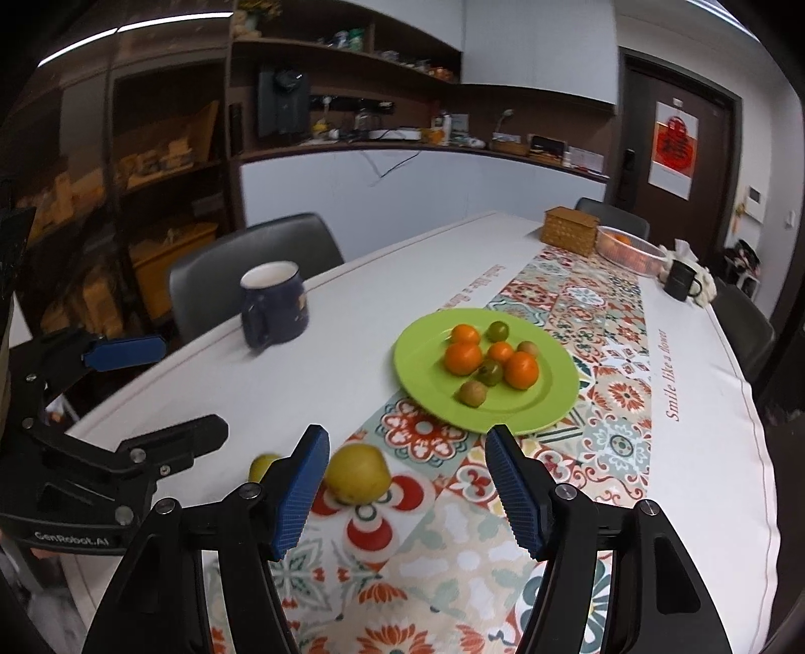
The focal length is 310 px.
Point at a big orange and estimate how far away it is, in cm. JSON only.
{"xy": [521, 371], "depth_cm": 30.9}
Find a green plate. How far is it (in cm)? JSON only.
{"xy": [532, 409], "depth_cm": 29.1}
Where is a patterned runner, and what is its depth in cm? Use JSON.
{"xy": [426, 568], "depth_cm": 18.1}
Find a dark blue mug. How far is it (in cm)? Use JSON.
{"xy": [275, 305], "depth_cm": 35.0}
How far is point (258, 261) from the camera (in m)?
0.505
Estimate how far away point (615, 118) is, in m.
1.235
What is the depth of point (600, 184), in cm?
136.7
